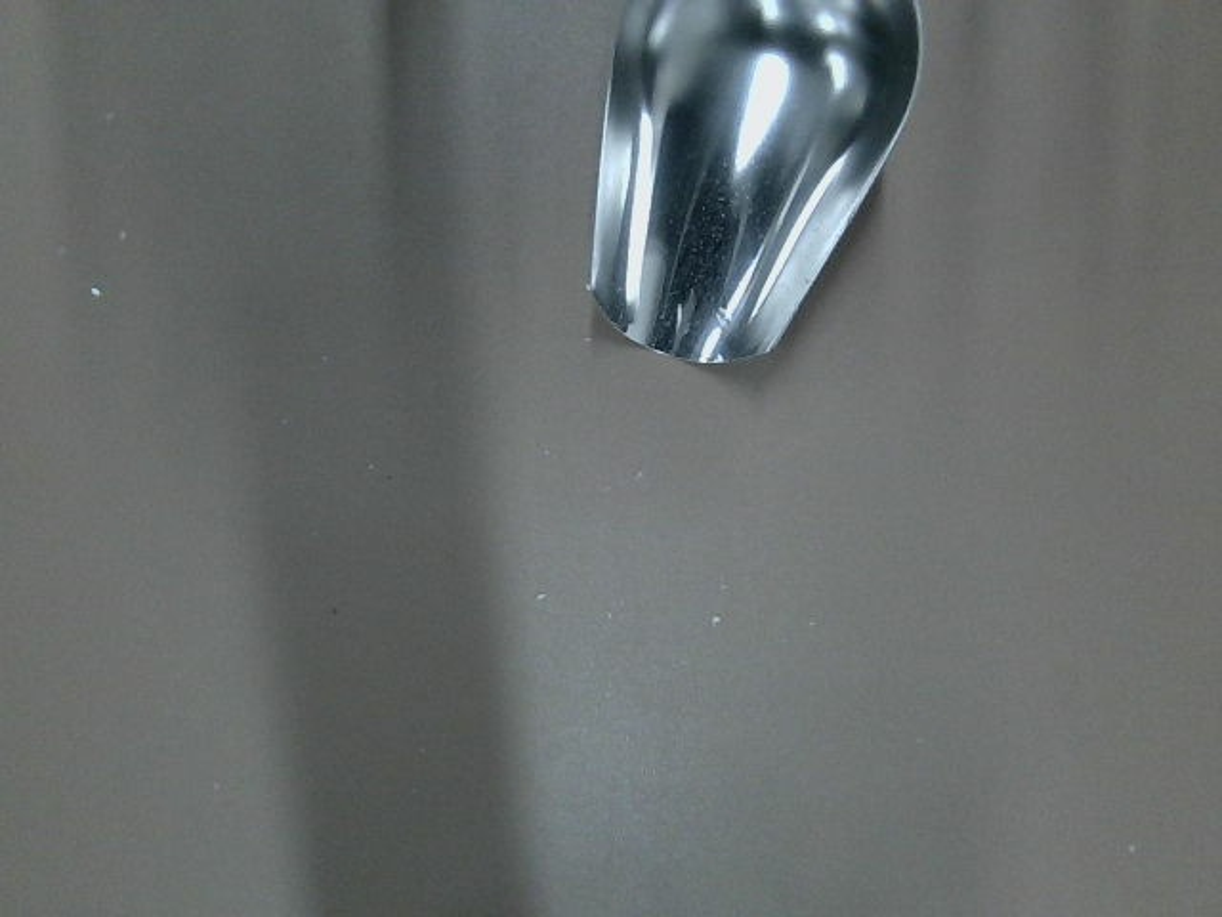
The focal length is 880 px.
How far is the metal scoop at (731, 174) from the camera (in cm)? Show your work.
Physical size: about 9.2 cm
Opposite edges: (598, 162), (873, 188)
Size in pixels = sqrt((873 - 598)^2 + (188 - 162)^2) = 276 px
Distance from the camera = focal length * physical size / size in pixels = 880 * 9.2 / 276 = 29.3 cm
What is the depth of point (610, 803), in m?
0.345
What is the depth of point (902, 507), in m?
0.331
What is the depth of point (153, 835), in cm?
34.7
